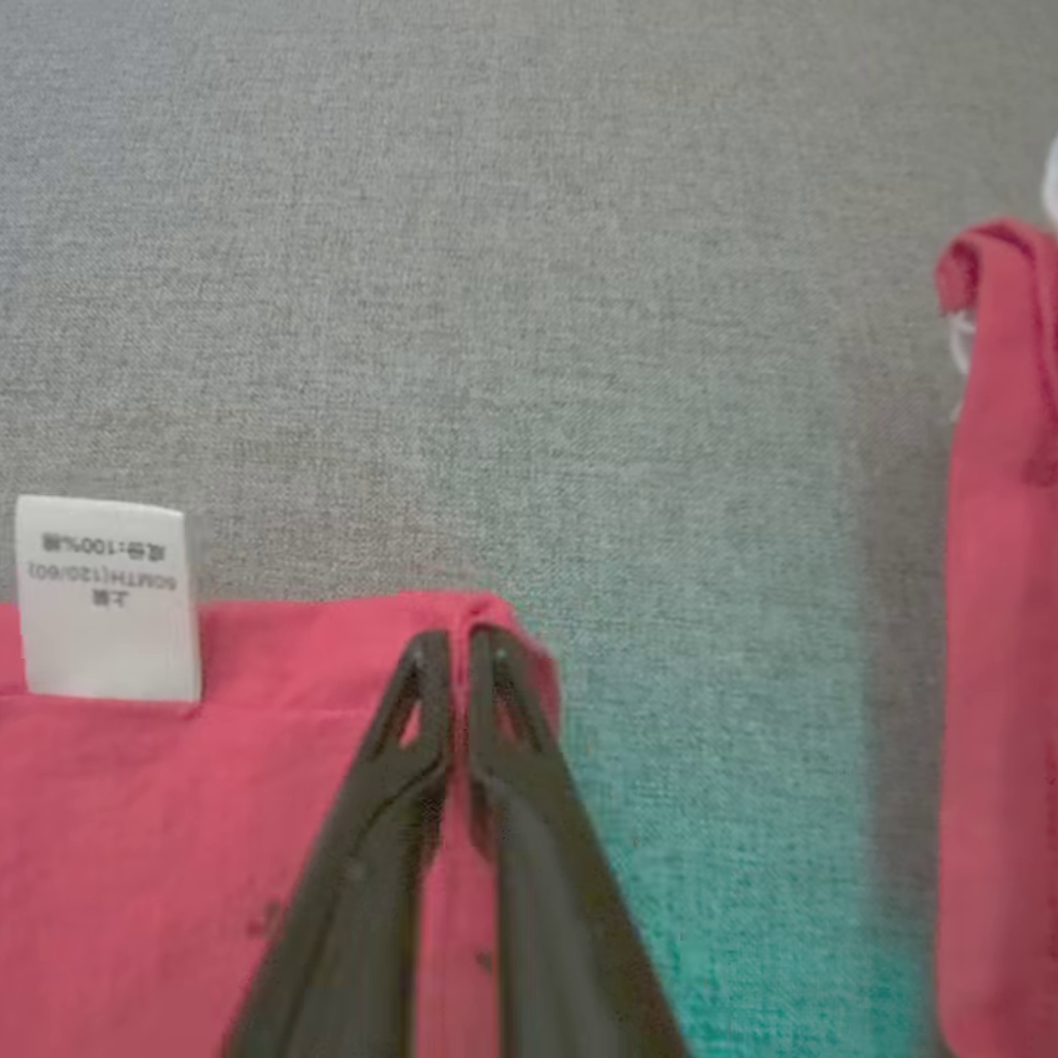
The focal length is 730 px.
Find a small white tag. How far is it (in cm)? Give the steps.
Pixel: (102, 560)
Edge pixels: (108, 501), (108, 697)
Apparent span = 697 - 501 = 196 px
True span: about 3.0 cm
Distance = focal length * true span / apparent span = 730 * 3.0 / 196 = 11.2 cm
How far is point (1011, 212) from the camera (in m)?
0.157
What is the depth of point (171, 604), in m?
0.109
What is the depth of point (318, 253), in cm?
15.5
